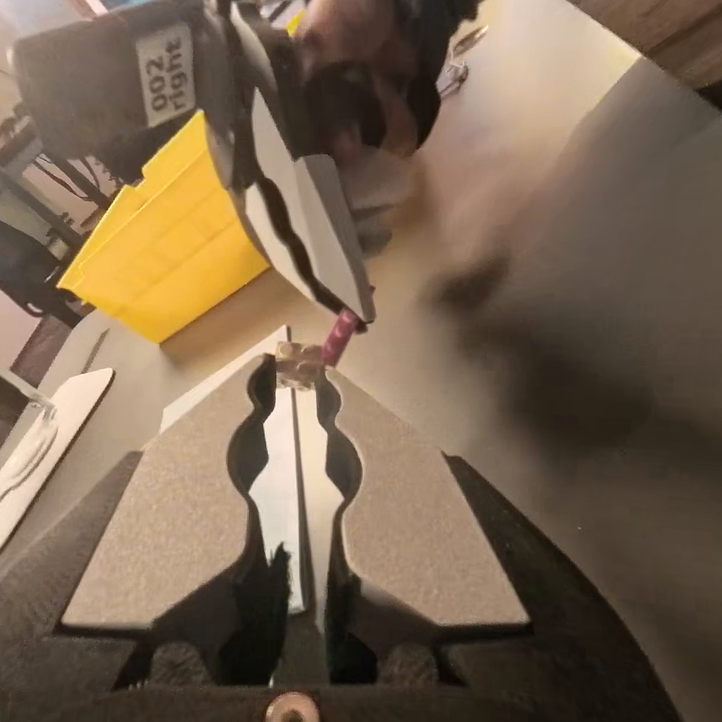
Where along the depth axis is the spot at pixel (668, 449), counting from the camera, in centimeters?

14.6 centimeters

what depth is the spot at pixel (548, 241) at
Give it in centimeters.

23.3 centimeters

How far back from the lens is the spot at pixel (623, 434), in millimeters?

155 millimeters

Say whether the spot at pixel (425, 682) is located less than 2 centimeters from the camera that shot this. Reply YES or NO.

NO

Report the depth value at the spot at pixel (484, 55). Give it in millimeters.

417 millimeters

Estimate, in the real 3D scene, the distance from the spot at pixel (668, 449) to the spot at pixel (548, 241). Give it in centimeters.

11.8 centimeters

